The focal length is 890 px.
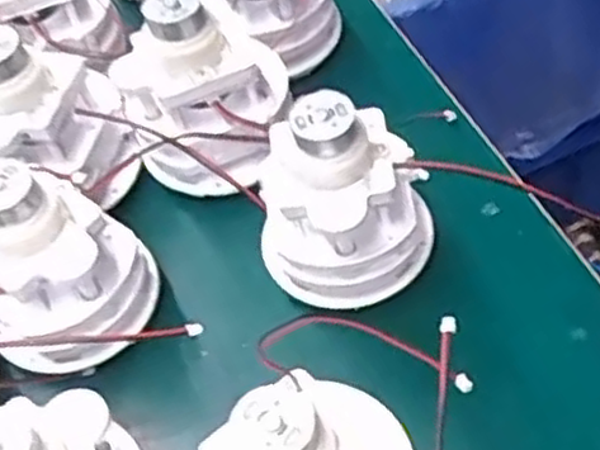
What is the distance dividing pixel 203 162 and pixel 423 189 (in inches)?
3.74

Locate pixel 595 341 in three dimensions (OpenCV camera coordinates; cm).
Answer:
(11.7, 4.6, 34.2)

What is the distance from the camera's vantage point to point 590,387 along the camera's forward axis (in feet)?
1.086

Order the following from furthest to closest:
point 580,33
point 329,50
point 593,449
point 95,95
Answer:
point 580,33, point 329,50, point 95,95, point 593,449

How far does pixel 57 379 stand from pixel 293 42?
7.42 inches

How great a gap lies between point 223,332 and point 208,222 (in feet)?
0.196

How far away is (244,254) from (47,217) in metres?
0.091

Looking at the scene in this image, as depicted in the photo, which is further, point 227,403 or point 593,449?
point 227,403

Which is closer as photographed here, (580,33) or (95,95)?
(95,95)

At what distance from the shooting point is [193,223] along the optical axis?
406mm

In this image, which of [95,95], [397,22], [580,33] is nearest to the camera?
[95,95]

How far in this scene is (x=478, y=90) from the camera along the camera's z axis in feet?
2.647

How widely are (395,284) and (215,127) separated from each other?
4.21 inches

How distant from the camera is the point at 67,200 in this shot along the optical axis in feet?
1.123

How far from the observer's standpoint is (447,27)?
74.6cm

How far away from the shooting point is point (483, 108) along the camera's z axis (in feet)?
2.711

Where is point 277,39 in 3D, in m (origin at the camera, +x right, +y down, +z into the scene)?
(-0.010, -0.085, 0.425)

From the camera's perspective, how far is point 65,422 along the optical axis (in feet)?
0.926

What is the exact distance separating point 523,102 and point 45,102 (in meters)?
0.572

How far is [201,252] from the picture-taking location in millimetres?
397

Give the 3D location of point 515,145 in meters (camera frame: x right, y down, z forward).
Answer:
(0.215, -0.079, 0.883)

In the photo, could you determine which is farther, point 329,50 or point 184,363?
point 329,50

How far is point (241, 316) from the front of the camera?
1.220 ft
